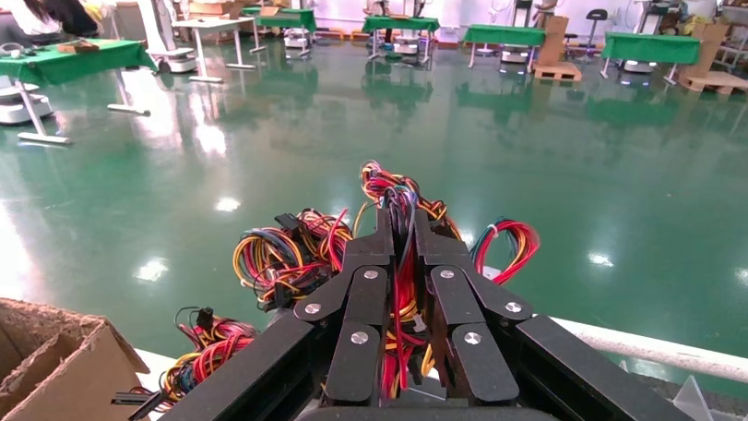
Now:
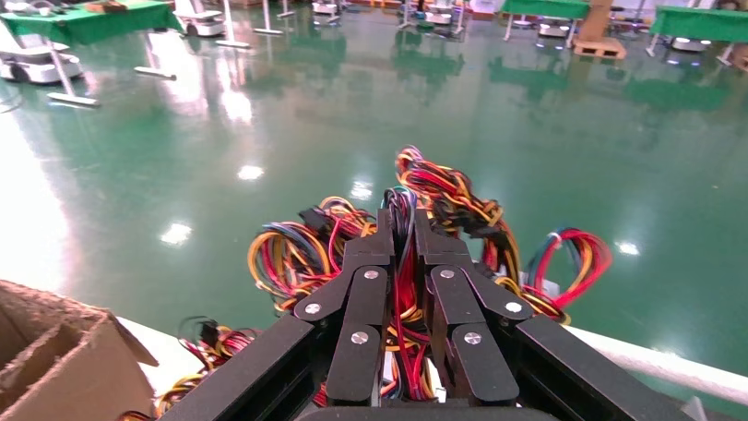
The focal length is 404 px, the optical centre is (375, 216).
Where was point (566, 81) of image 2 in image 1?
[530, 104]
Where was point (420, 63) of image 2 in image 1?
[390, 91]
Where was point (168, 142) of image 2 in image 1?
[143, 176]
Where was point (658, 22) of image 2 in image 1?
[608, 47]
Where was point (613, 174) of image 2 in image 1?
[578, 187]
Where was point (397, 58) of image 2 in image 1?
[368, 88]
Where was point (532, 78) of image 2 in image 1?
[498, 101]
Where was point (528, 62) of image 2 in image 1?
[493, 87]
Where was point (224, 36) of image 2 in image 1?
[197, 72]
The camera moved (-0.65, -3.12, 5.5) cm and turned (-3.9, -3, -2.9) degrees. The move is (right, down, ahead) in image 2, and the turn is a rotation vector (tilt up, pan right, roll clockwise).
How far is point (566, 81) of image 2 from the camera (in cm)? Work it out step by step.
Same point in image 1: (530, 104)
Lens distortion: small
With the camera's turn undone = (530, 104) rotated by (3.9, 3, 2.9) degrees = (565, 80)
Shift in x = 565 − 566 = -1 px, too small to triangulate
Estimated depth ≈ 452.6 cm
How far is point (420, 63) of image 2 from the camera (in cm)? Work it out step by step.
Same point in image 1: (390, 91)
Lens distortion: small
With the camera's turn undone = (390, 91) rotated by (3.9, 3, 2.9) degrees = (419, 61)
Shift in y = 61 − 63 = -2 px, too small to triangulate
Estimated depth ≈ 490.6 cm
